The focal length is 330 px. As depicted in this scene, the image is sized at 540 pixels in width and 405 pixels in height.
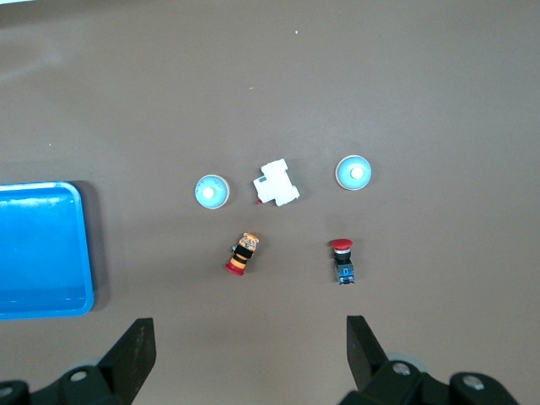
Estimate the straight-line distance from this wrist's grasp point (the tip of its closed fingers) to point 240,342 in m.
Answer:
0.541

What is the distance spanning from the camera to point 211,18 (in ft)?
1.932

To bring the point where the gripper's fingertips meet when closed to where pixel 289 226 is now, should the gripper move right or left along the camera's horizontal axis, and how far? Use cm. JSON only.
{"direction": "right", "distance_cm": 4.5}

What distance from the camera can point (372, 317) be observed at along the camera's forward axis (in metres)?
0.636

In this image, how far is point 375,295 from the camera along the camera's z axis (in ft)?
2.070

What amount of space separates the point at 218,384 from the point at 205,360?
0.057 metres

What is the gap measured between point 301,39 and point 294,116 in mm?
137

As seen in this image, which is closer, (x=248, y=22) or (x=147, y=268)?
(x=248, y=22)

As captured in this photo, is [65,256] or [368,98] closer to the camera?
[368,98]

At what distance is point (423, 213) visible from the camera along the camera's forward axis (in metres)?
0.609

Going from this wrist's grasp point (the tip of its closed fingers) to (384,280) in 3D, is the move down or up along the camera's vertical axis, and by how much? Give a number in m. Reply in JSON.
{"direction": "down", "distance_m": 0.088}

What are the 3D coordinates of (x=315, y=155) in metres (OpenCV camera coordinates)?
(0.082, -0.089, 0.607)

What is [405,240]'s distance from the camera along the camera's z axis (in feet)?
2.021

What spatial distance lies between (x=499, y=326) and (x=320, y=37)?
2.108ft

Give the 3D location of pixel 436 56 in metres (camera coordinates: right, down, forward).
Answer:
(0.293, -0.262, 0.577)

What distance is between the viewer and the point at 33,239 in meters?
0.646

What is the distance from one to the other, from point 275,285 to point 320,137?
11.68 inches

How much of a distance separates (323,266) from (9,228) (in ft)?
2.057

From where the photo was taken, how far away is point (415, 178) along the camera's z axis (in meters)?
0.602

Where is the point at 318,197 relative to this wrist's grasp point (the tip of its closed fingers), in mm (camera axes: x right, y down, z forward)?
(98, -73, 451)

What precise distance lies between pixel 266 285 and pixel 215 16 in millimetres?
511

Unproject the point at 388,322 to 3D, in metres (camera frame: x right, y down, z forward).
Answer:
(0.228, 0.233, 0.636)

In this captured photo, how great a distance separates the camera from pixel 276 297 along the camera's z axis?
641mm

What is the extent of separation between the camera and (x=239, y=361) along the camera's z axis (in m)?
0.660
